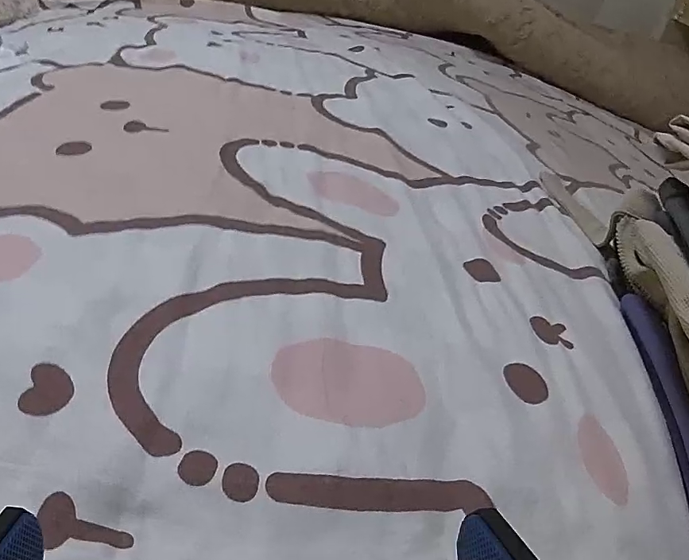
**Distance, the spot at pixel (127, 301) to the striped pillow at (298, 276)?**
The camera can't see the striped pillow from here.

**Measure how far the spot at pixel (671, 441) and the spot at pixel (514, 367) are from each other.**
The segment joining the spot at pixel (671, 441) and the spot at pixel (514, 367) has a length of 110 mm.

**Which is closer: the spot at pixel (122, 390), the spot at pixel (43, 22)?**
The nearer to the camera, of the spot at pixel (122, 390) and the spot at pixel (43, 22), is the spot at pixel (122, 390).

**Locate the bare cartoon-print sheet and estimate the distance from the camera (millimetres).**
(209, 302), 198 mm

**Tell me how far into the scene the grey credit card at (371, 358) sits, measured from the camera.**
I don't see the grey credit card anywhere in the frame.

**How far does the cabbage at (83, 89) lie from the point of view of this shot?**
This image doesn't seem to have a cabbage in it.

